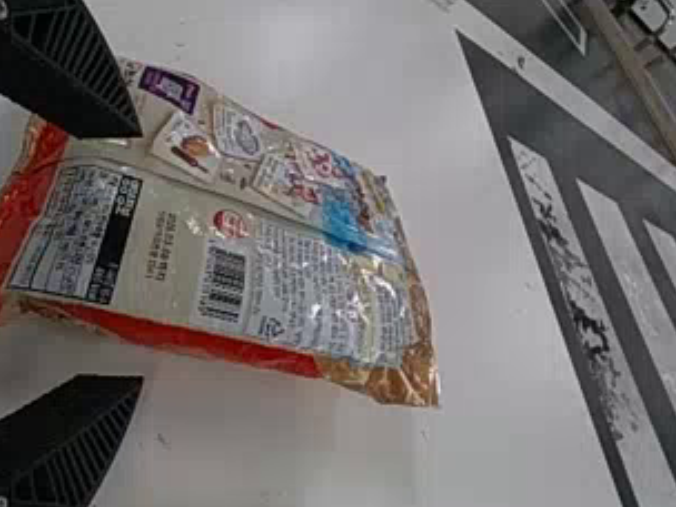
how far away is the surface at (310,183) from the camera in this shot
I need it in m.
Roughly 0.266 m.

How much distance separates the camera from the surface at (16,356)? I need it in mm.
The camera is 184 mm from the surface at (16,356).

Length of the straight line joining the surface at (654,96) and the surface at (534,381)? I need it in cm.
My estimate is 711.9 cm.

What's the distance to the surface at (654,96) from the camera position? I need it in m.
The camera is 6.114 m from the surface at (654,96).

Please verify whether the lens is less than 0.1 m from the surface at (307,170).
no

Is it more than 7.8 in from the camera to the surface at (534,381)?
yes

